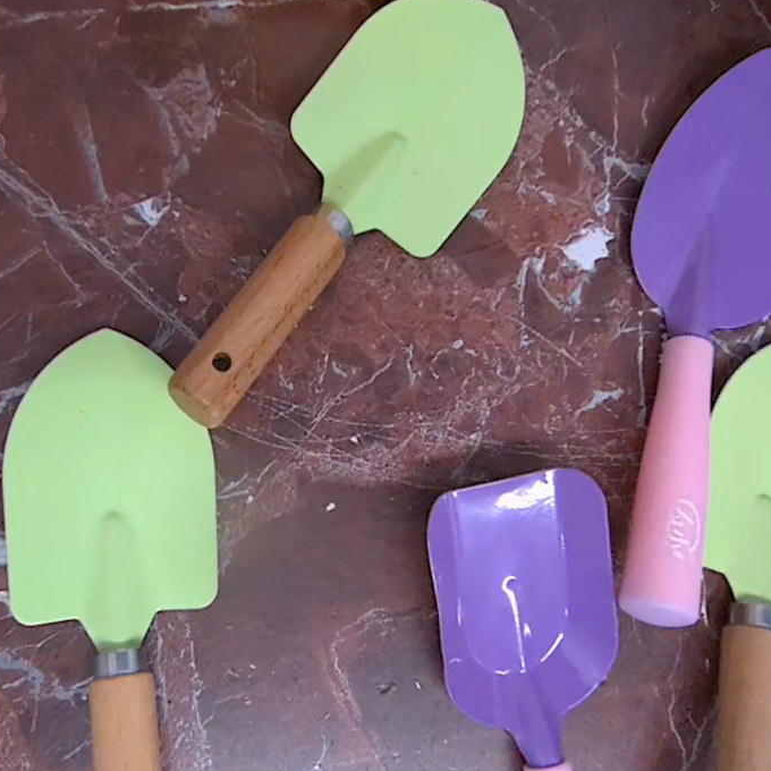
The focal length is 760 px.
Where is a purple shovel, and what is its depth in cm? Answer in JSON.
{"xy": [524, 532], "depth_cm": 27.5}
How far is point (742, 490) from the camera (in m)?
0.305
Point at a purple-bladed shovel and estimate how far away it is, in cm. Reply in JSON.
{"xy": [728, 196], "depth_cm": 30.4}
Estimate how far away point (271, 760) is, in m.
0.280
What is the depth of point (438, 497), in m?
0.293
